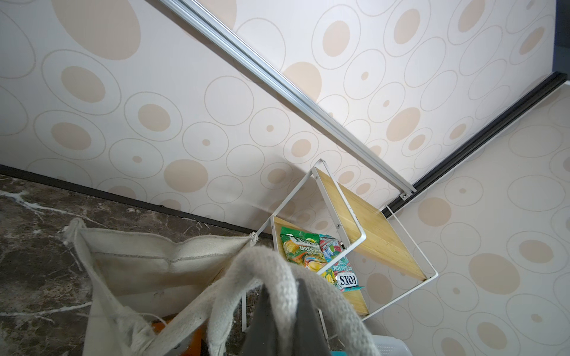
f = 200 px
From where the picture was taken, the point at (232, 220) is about 680mm away.
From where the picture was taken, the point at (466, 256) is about 649mm away.
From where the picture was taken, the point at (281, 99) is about 459mm away.
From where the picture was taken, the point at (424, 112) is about 584mm away.
